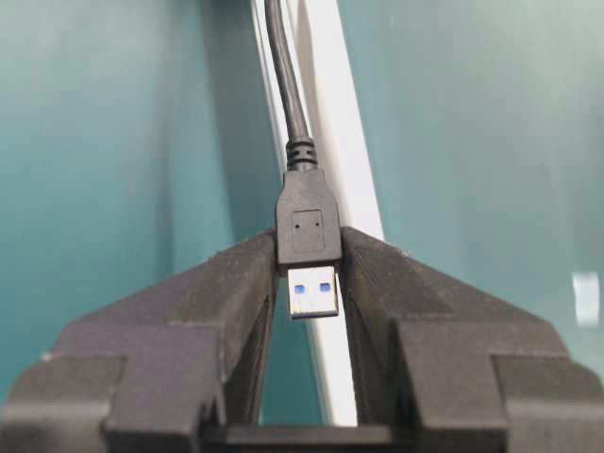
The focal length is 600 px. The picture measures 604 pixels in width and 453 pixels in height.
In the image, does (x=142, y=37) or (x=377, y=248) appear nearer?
(x=377, y=248)

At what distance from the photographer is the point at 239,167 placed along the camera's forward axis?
0.24m

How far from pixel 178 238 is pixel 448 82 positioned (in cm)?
12.9

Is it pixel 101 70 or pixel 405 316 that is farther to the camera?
pixel 101 70

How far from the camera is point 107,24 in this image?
24.6 cm

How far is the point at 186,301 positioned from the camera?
9.9 cm

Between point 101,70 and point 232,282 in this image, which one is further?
point 101,70

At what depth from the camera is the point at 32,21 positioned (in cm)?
24.4

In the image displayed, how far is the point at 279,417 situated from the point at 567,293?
123 millimetres

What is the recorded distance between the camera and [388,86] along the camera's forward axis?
251mm

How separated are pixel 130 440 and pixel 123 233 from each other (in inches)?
6.71

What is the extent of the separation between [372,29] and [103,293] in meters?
0.15

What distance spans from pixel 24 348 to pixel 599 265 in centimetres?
22.4

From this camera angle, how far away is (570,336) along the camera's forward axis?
0.23 m

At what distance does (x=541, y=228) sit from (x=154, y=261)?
0.15 meters

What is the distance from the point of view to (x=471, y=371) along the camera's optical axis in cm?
7.6

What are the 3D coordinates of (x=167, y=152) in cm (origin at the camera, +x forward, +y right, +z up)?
(23.6, -4.9, 2.8)

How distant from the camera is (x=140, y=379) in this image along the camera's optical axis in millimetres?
71

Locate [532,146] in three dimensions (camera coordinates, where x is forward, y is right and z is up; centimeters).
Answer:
(24.9, 10.0, 3.2)

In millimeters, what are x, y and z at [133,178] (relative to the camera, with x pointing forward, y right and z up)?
(233, -61, 17)

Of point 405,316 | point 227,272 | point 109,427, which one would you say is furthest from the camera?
point 227,272

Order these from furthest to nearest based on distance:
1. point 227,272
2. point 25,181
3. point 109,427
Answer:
point 25,181
point 227,272
point 109,427

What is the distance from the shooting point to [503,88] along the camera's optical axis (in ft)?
0.83
